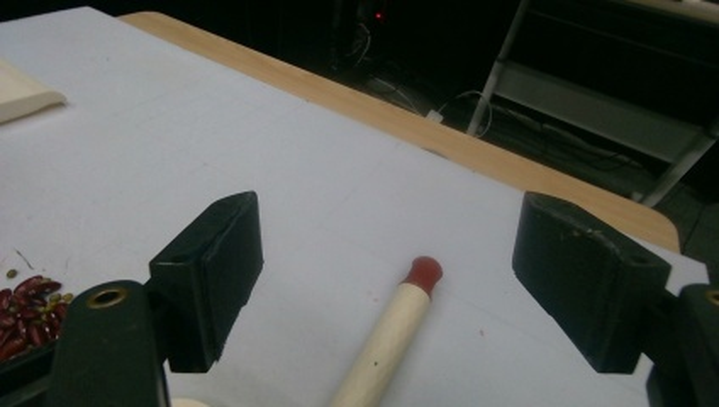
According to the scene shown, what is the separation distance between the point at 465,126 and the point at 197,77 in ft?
4.658

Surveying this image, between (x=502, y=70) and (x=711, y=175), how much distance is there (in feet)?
2.790

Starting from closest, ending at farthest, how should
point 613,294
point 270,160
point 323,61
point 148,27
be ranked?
point 613,294, point 270,160, point 148,27, point 323,61

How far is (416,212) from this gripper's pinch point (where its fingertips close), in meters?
0.203

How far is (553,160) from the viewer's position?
160.4 cm

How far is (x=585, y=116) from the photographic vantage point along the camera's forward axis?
144.2 cm

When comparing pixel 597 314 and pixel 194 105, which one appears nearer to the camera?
pixel 597 314

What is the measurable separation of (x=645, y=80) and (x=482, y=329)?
148.6cm

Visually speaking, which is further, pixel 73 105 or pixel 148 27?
pixel 148 27

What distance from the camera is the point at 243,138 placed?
13.96 inches

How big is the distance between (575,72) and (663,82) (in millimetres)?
273

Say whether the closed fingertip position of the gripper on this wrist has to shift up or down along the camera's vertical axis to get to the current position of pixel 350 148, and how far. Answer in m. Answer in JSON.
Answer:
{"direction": "up", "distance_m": 0.061}

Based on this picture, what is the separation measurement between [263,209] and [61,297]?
0.135 metres

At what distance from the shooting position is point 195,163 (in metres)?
0.318

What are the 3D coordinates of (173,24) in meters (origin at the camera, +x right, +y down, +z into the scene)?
(-0.288, -0.278, 0.570)

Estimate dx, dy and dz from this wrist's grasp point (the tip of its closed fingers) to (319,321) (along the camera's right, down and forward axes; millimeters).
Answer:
(-33, 67, 116)

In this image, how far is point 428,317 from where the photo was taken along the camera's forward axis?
240 mm

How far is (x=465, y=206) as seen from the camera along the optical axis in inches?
12.86

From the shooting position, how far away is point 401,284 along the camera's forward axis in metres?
0.233

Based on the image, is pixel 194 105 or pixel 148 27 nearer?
pixel 194 105

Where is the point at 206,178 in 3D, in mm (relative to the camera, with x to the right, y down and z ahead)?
(-127, -20, 306)

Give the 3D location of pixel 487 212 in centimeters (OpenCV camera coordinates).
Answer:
(11.3, 0.8, 32.4)

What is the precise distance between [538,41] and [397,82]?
2.297 ft

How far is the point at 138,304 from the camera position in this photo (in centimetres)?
6.0

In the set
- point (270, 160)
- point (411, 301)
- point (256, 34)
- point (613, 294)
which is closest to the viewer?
point (613, 294)

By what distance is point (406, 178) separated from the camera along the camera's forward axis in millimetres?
343

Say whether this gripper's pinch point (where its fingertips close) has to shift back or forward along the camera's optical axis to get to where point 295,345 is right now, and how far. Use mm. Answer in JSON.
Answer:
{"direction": "forward", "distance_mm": 102}
